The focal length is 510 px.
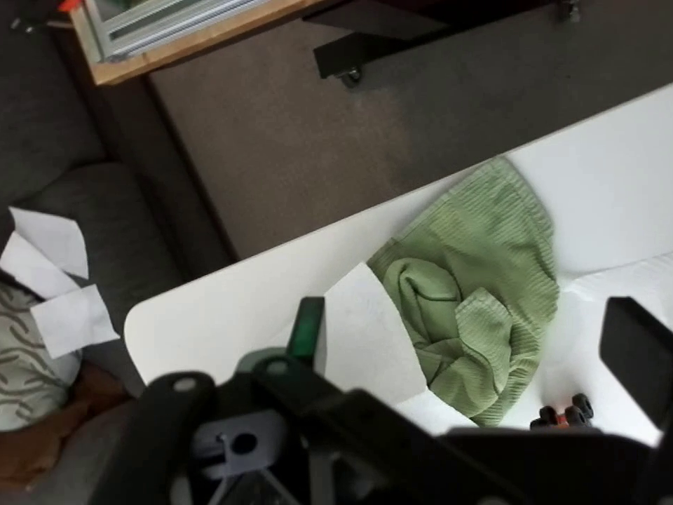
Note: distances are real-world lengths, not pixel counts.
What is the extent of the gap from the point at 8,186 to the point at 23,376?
50.3cm

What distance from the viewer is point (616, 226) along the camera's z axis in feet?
1.65

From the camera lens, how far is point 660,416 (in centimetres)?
12.5

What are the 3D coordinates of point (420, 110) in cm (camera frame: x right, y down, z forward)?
(22.6, -37.9, 136.2)

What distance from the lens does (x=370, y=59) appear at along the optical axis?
126.2 centimetres

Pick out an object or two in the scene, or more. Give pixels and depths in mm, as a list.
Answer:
- green cloth (465,302): 540 mm

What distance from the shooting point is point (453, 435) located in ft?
0.31

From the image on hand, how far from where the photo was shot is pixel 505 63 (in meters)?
1.23

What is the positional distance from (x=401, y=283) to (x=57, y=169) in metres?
1.18

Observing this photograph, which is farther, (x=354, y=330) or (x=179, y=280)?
(x=179, y=280)

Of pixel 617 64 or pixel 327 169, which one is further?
pixel 327 169

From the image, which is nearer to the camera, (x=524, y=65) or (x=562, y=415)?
(x=562, y=415)

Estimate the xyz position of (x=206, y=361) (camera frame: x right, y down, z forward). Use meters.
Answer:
(-0.204, 0.172, 0.826)

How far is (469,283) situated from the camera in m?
0.56

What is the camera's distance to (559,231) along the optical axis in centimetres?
52.8

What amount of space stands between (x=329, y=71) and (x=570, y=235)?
952 millimetres

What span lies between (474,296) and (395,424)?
1.539 ft

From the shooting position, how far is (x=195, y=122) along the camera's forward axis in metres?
1.70
